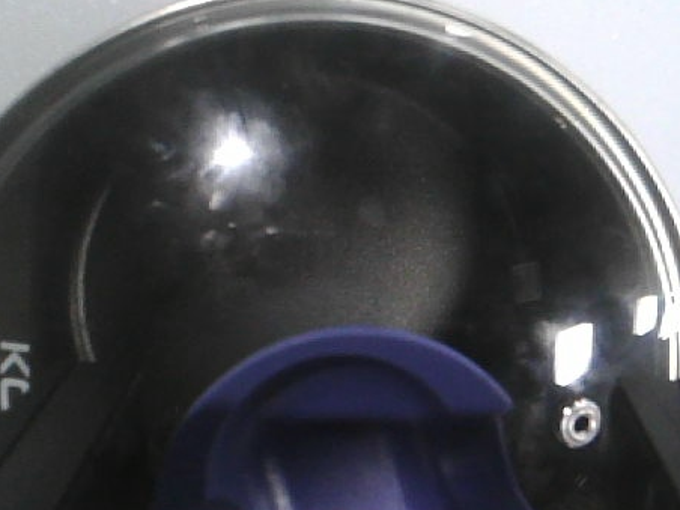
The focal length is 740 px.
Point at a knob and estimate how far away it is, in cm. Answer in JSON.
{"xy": [351, 504], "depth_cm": 10.9}
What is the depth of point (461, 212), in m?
0.21
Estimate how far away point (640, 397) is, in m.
0.11
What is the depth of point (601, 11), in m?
0.23
